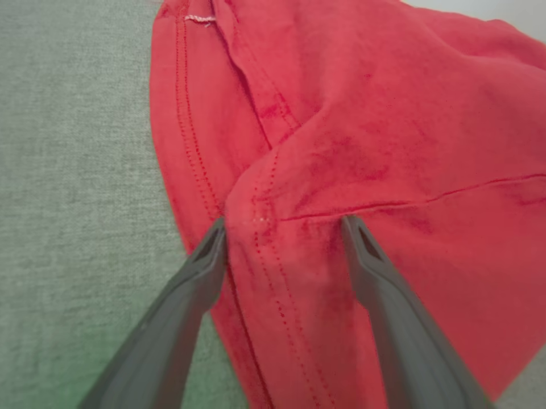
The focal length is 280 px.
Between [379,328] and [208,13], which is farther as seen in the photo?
[208,13]

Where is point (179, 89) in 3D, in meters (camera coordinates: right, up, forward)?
(-0.045, 0.056, 0.136)

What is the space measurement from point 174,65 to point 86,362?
136 mm

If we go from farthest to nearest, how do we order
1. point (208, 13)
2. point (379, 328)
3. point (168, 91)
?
point (208, 13) → point (168, 91) → point (379, 328)

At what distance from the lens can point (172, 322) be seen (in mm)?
66

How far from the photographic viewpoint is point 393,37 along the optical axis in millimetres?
143

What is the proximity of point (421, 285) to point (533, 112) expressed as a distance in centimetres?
10.9

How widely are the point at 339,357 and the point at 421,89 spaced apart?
128 mm

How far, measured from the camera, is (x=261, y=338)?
0.091 metres

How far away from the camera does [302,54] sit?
157 mm

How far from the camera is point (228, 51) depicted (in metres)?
0.157

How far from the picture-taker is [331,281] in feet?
0.331

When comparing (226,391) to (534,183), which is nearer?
(226,391)

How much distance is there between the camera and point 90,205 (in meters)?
0.103

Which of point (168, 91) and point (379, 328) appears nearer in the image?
point (379, 328)

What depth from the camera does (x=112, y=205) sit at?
104 mm

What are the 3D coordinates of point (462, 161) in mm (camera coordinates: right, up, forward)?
(93, 21, 130)

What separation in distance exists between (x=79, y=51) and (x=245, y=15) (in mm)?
97

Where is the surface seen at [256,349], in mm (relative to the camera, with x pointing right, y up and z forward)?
(-6, -49, 90)

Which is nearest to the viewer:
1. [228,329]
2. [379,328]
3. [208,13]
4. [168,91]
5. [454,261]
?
[379,328]

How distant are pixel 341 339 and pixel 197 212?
0.071 m

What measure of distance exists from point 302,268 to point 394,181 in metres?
0.061

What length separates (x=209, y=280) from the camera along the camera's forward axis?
3.22 inches
